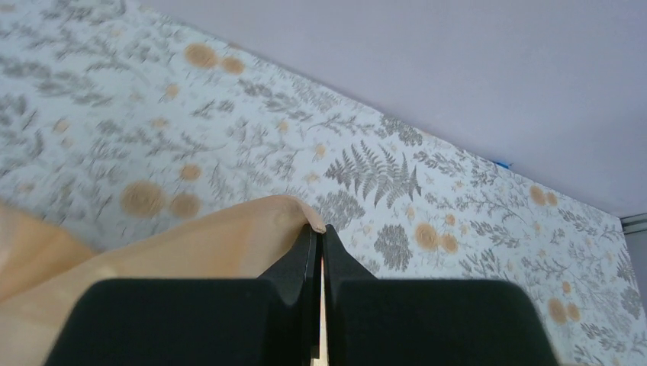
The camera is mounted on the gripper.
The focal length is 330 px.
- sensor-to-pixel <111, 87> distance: 357 millimetres.
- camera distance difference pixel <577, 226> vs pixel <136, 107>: 259 millimetres.
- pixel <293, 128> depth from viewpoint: 435 millimetres.
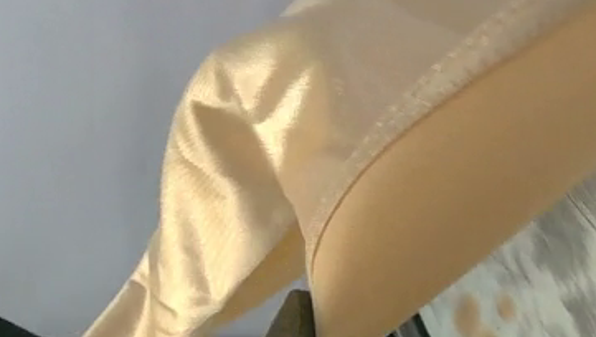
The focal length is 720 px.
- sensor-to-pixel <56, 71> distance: 702 millimetres.
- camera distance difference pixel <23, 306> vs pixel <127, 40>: 166 millimetres.
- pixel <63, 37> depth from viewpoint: 684 millimetres.
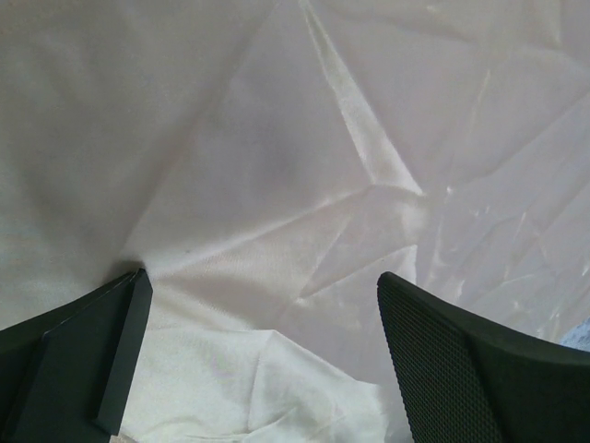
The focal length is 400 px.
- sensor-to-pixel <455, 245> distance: 261 millimetres.
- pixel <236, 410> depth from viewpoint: 219 millimetres.
